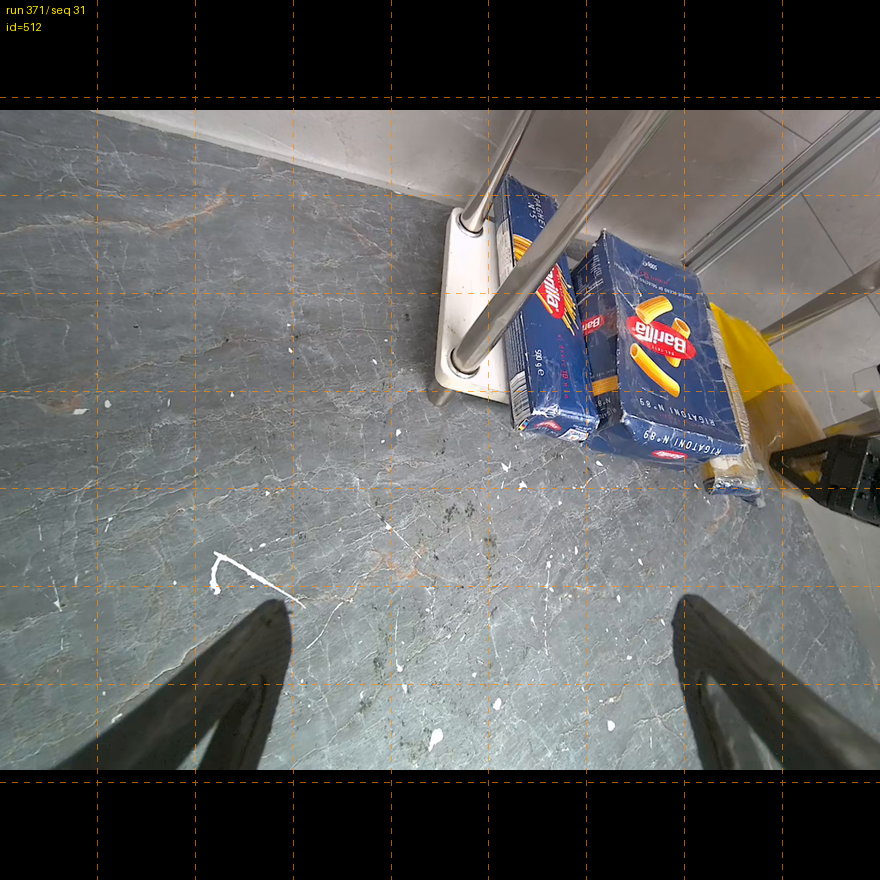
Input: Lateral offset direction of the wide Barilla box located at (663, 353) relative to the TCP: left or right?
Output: Right.
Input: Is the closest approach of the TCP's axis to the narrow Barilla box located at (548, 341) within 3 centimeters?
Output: No.
